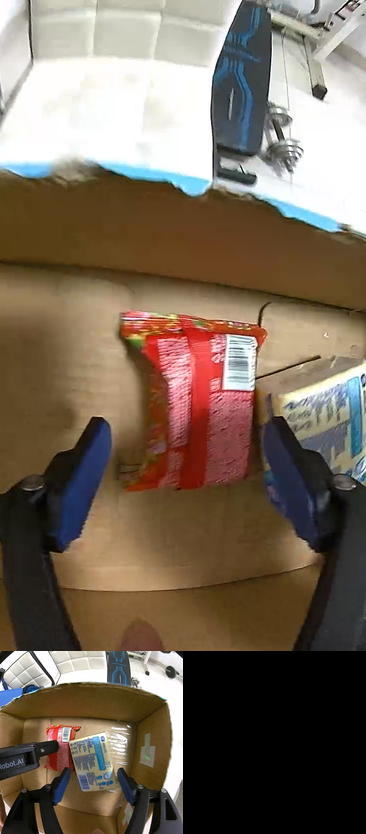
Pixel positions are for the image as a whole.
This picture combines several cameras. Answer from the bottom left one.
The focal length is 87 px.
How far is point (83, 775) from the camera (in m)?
0.138
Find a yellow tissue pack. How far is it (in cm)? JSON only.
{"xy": [94, 760], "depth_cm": 13.6}
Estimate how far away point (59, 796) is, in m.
0.070
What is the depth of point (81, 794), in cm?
17.6
